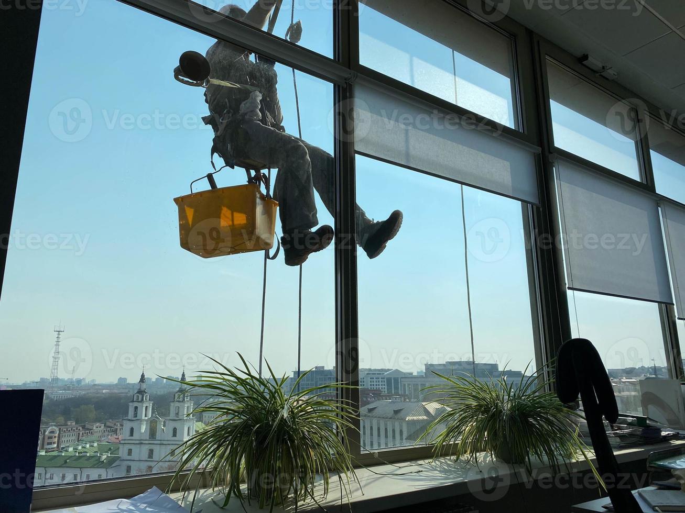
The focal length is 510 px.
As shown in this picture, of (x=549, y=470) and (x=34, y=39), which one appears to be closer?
(x=34, y=39)

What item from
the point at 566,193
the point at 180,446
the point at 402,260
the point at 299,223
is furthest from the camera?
the point at 566,193

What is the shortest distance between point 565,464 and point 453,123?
1908 millimetres

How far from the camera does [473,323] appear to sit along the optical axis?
2.90m

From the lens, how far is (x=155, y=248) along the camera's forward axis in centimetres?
198

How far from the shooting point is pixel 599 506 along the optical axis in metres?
1.35

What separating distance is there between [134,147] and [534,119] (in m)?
2.73

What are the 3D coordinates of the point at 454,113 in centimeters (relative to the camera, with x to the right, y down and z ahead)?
(67, -86, 302)

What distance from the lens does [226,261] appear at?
213 centimetres

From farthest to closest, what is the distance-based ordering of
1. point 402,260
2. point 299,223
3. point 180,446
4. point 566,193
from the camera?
point 566,193
point 402,260
point 299,223
point 180,446

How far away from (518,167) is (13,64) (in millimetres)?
2777

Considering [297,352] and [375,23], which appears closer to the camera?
[297,352]

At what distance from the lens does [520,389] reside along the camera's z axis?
2383 millimetres

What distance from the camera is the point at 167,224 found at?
202 centimetres

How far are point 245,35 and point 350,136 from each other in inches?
26.4

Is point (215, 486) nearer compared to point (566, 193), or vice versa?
point (215, 486)

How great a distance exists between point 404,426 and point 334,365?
50cm

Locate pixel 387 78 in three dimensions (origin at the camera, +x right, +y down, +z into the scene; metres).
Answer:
(0.25, -0.97, 2.76)

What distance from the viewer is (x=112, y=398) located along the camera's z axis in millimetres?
1790

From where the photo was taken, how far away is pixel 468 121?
10.2 feet

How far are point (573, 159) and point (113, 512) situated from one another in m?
3.49

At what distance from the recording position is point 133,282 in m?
1.91

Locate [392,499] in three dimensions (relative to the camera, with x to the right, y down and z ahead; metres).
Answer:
(0.18, 0.86, 1.78)
